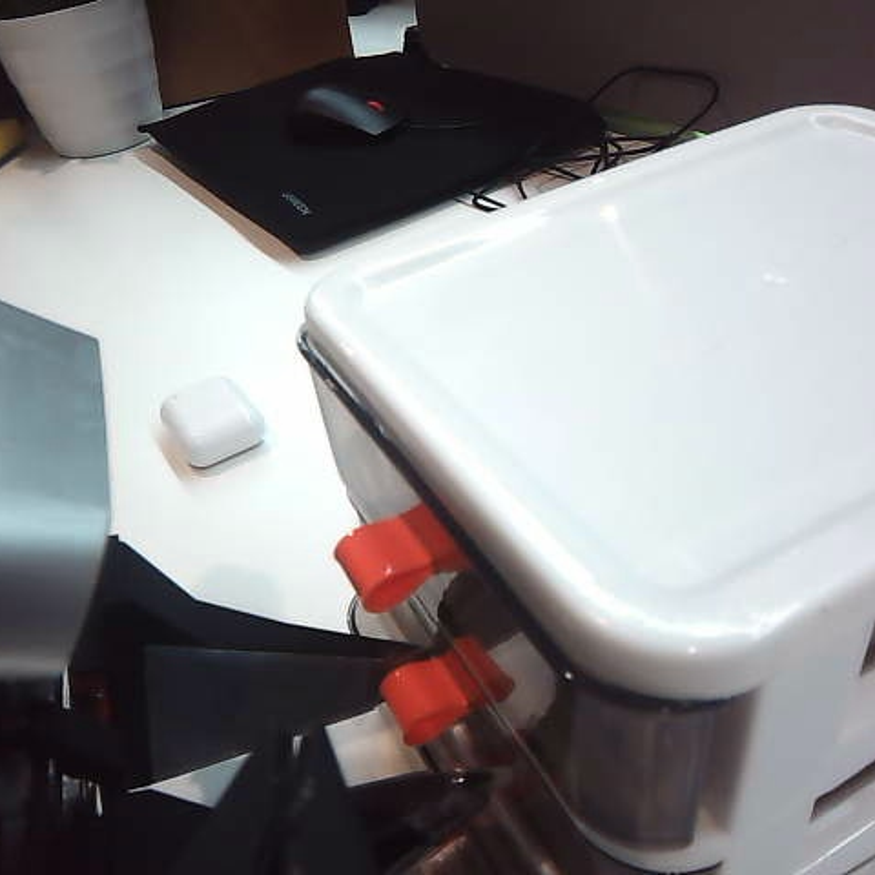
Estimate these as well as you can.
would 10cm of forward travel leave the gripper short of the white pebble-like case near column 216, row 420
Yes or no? Yes.
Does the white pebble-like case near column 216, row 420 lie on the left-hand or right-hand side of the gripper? I'm going with left.
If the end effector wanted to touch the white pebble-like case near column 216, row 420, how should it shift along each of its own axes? Go 7.7cm left, 12.6cm down and 28.9cm forward.
